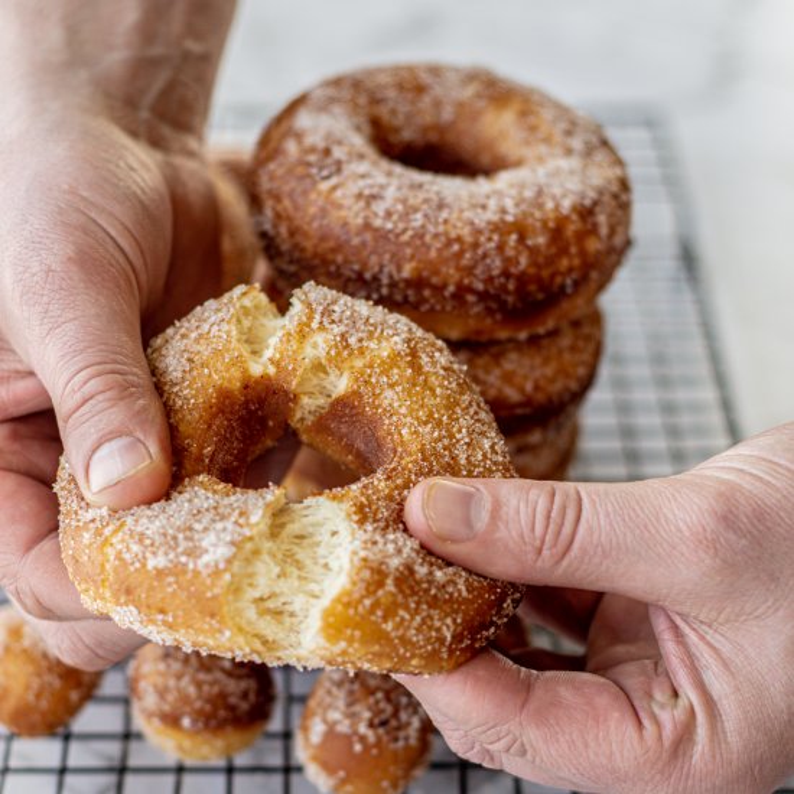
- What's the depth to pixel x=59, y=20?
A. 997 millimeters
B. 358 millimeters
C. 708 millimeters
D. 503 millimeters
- D
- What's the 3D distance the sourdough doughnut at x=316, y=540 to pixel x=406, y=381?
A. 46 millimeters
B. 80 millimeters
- A
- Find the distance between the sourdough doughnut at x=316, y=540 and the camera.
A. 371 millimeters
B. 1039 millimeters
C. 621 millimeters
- A
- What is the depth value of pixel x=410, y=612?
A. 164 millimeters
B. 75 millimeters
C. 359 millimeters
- C
